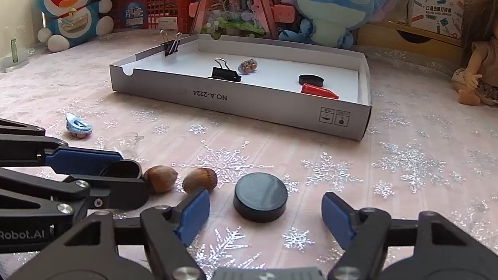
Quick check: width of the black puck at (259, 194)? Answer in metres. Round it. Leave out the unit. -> 0.03
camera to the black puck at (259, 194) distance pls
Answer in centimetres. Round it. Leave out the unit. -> 16
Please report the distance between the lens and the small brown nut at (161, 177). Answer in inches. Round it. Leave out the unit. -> 6
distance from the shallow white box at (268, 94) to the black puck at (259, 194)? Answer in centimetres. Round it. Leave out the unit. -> 11
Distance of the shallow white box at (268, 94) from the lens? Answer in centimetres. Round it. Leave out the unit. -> 25
